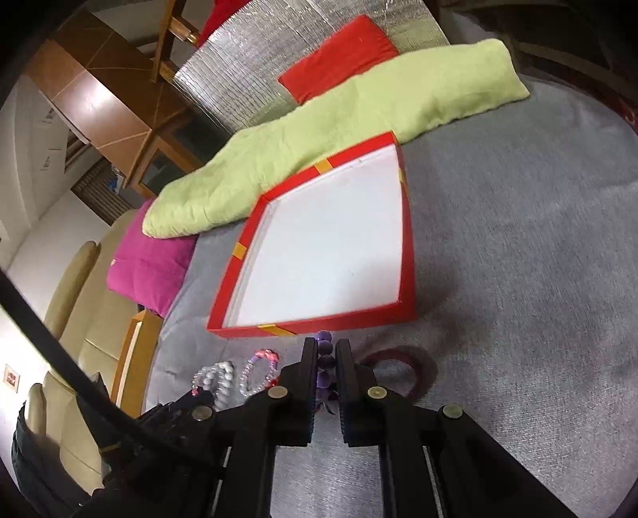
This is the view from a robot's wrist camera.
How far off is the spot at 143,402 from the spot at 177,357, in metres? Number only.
0.252
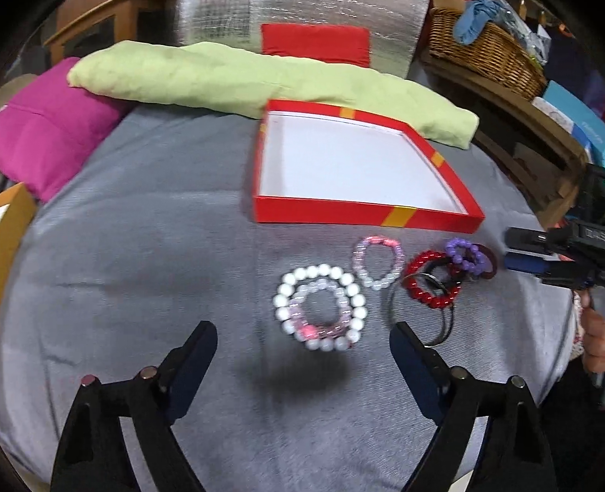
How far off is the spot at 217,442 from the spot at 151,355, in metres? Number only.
0.073
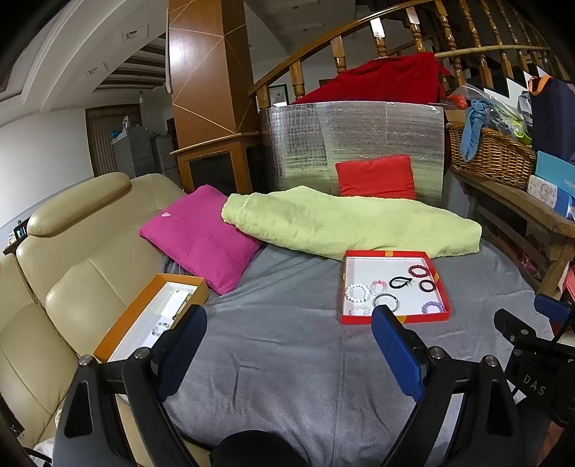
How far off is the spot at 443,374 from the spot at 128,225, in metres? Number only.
0.946
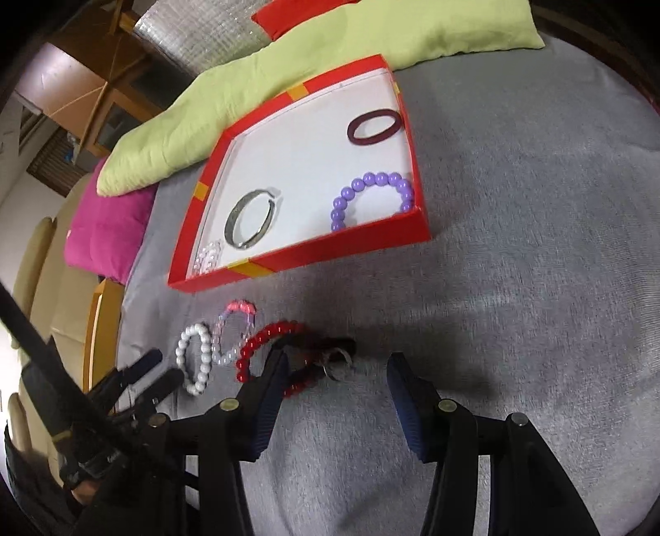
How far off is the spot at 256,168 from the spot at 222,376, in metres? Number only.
0.227
